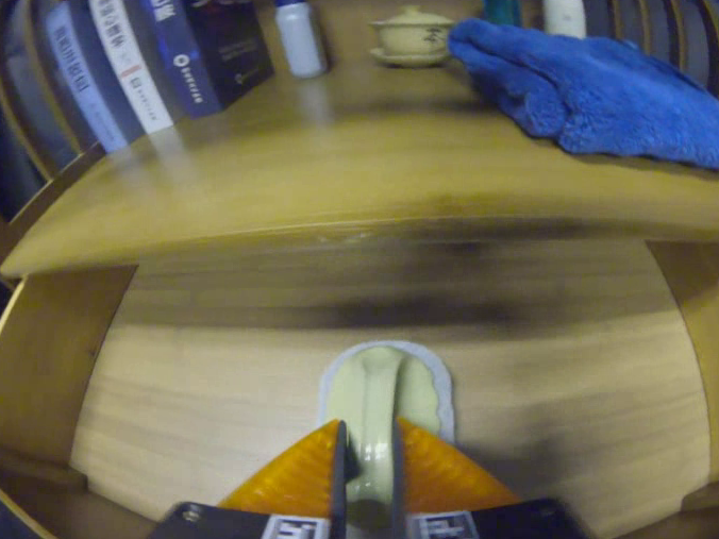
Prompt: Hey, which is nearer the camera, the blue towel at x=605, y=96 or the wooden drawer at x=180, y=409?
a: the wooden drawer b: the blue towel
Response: b

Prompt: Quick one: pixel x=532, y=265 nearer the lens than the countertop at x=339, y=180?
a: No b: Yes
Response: a

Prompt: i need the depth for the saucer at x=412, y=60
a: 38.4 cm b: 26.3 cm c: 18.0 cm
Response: b

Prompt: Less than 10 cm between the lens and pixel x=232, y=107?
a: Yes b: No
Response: b

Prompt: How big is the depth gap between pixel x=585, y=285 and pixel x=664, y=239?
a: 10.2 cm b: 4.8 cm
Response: a

